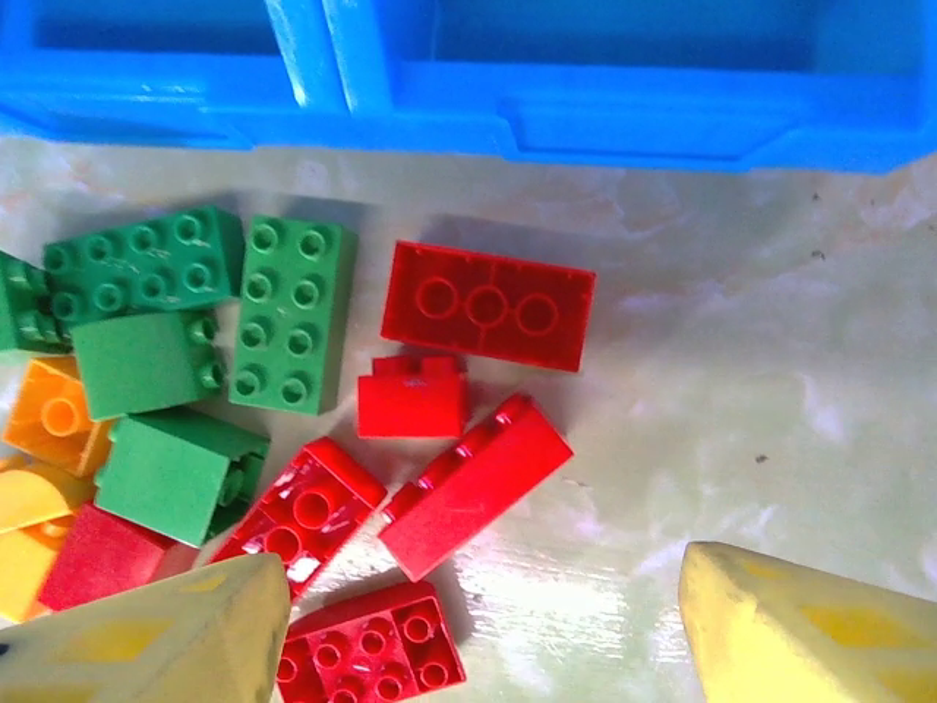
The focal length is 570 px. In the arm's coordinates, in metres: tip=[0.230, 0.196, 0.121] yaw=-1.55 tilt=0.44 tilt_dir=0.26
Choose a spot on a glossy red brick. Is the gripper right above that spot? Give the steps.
Glossy red brick: pixel (454, 299)
Going straight down, the gripper lands at: (510, 473)
Error right in the picture ≈ -0.017 m
Error up in the picture ≈ 0.053 m
Picture right, in the arm's axes = (cos(yaw), sin(yaw)) = (cos(-1.55), sin(-1.55)) = (0.021, -1.000)
Picture up, in the arm's axes = (-sin(yaw), cos(yaw)) = (1.000, 0.021)
Move = error right · picture right + error up · picture up = -0.017 · (0.021, -1.000) + 0.053 · (1.000, 0.021) = (0.053, 0.018) m
Target = tip + move = (0.230, 0.196) + (0.053, 0.018) = (0.283, 0.214) m
Length of the move = √(0.053² + 0.018²) = 0.056 m
Lined up (within 0.02 m)? 0.056 ≥ 0.02, so no
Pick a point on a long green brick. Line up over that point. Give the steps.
Long green brick: pixel (297, 262)
Going straight down, the gripper lands at: (510, 473)
Error right in the picture ≈ -0.069 m
Error up in the picture ≈ 0.067 m
Picture right, in the arm's axes = (cos(yaw), sin(yaw)) = (cos(-1.55), sin(-1.55)) = (0.021, -1.000)
Picture up, in the arm's axes = (-sin(yaw), cos(yaw)) = (1.000, 0.021)
Move = error right · picture right + error up · picture up = -0.069 · (0.021, -1.000) + 0.067 · (1.000, 0.021) = (0.066, 0.070) m
Target = tip + move = (0.230, 0.196) + (0.066, 0.070) = (0.296, 0.266) m
Length of the move = √(0.066² + 0.070²) = 0.096 m
Lined up before the move (within 0.02 m)? 0.096 ≥ 0.02, so no
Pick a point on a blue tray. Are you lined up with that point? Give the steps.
Blue tray: pixel (675, 84)
Going straight down, the gripper lands at: (510, 473)
Error right in the picture ≈ 0.045 m
Error up in the picture ≈ 0.102 m
Picture right, in the arm's axes = (cos(yaw), sin(yaw)) = (cos(-1.55), sin(-1.55)) = (0.021, -1.000)
Picture up, in the arm's axes = (-sin(yaw), cos(yaw)) = (1.000, 0.021)
Move = error right · picture right + error up · picture up = 0.045 · (0.021, -1.000) + 0.102 · (1.000, 0.021) = (0.103, -0.043) m
Target = tip + move = (0.230, 0.196) + (0.103, -0.043) = (0.333, 0.153) m
Length of the move = √(0.103² + (-0.043)²) = 0.112 m
Lined up (within 0.02 m)? 0.112 ≥ 0.02, so no
